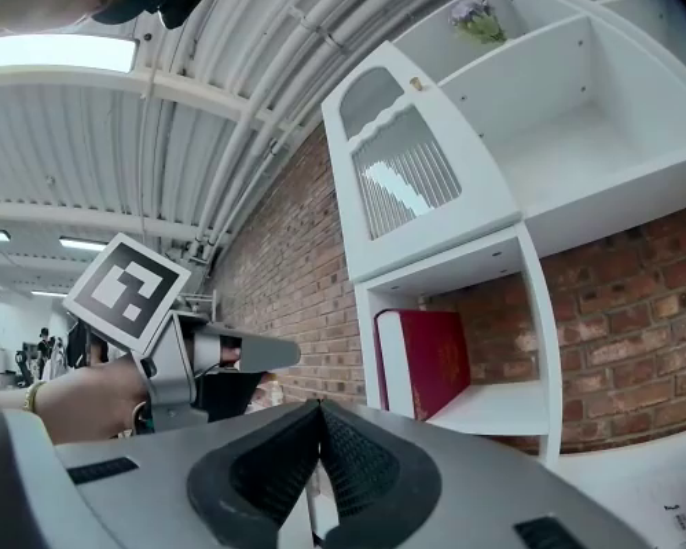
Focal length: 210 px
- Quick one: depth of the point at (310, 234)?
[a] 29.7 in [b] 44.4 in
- b
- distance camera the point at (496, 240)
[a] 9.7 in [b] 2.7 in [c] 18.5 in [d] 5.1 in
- a
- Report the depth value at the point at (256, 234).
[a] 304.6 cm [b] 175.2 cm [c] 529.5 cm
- b
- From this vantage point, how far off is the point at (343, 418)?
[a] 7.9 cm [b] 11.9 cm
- a
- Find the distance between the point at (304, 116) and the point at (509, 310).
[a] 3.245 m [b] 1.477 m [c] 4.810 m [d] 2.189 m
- b
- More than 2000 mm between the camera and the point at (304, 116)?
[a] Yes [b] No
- b
